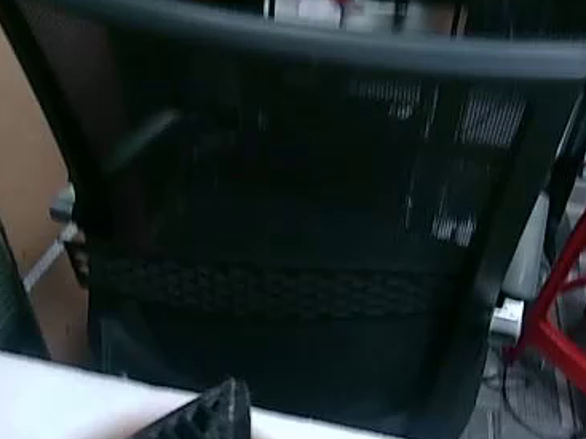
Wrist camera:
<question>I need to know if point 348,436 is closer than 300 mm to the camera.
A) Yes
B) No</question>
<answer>B) No</answer>
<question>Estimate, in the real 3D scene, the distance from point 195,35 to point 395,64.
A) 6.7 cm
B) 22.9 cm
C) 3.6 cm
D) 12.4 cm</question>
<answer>D) 12.4 cm</answer>
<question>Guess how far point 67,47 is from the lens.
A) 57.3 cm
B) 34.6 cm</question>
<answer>A) 57.3 cm</answer>
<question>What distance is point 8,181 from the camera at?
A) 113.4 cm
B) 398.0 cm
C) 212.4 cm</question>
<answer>A) 113.4 cm</answer>
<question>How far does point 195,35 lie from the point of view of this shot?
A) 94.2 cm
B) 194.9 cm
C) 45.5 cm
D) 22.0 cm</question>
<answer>C) 45.5 cm</answer>
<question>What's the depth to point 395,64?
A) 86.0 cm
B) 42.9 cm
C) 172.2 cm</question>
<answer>B) 42.9 cm</answer>
